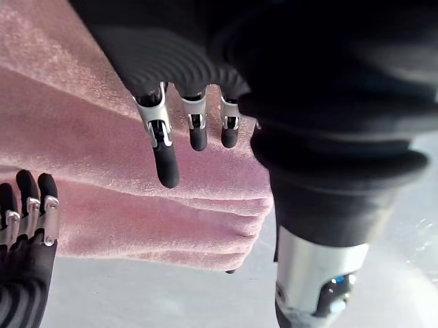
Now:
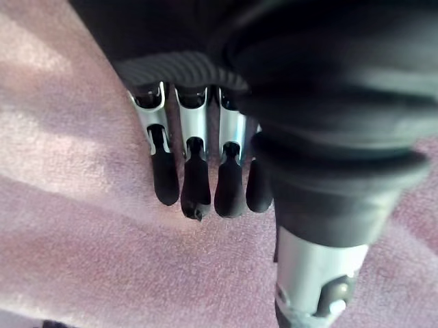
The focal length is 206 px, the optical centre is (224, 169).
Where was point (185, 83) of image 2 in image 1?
on the gripper
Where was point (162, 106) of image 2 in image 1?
on the gripper
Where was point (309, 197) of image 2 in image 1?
on the gripper
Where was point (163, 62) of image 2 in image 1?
on the gripper
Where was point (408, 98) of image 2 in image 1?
on the gripper
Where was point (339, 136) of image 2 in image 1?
on the gripper
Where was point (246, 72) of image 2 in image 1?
on the gripper
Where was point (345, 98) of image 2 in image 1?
on the gripper
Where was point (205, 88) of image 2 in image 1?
on the gripper
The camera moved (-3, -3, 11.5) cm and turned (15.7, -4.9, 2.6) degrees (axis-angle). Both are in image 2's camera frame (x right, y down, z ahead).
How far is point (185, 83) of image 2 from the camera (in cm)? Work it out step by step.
In image 1: it moves with the camera, so can't triangulate
Depth by eye ≈ 8.4 cm
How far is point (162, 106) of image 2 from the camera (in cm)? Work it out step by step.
In image 1: it moves with the camera, so can't triangulate
Depth by eye ≈ 11.1 cm
